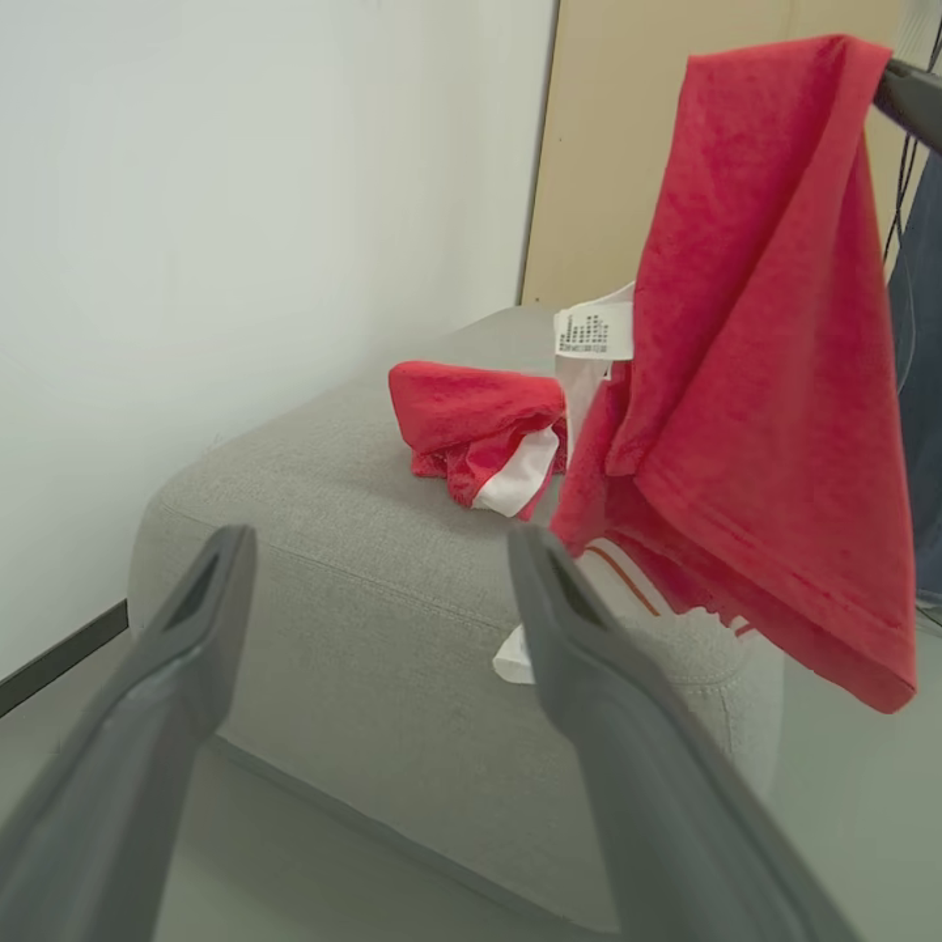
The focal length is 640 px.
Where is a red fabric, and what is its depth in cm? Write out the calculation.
Position in the image: (735, 479)
Opposite edges: (709, 57), (736, 615)
Size in pixels = sqrt((736 - 709)**2 + (615 - 57)**2) = 559 px
Real size ~ 25.2 cm
Distance = focal length * real size / size in pixels = 640 * 25.2 / 559 = 28.9 cm
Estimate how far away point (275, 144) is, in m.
0.939
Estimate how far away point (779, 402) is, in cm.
27.4
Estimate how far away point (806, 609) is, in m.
0.294
